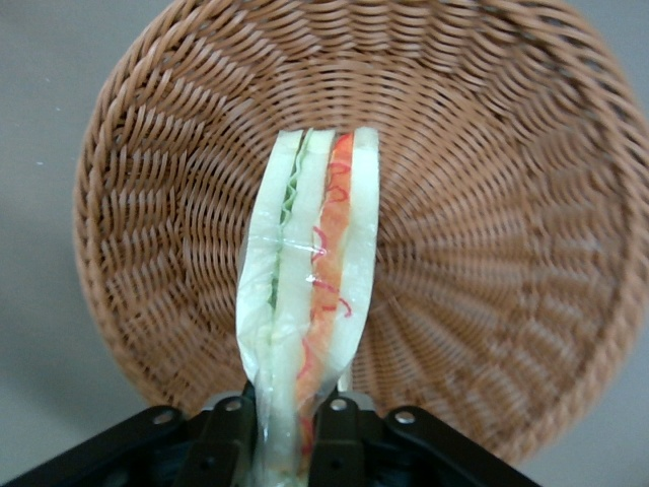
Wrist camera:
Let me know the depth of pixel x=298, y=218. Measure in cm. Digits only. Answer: 14.6
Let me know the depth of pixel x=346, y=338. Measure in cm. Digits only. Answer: 13.1
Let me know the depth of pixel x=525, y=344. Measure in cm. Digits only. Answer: 22.8
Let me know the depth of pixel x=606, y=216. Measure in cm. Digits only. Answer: 18.7
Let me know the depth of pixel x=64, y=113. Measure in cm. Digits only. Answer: 24.5
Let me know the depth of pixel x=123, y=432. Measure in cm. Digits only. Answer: 10.4
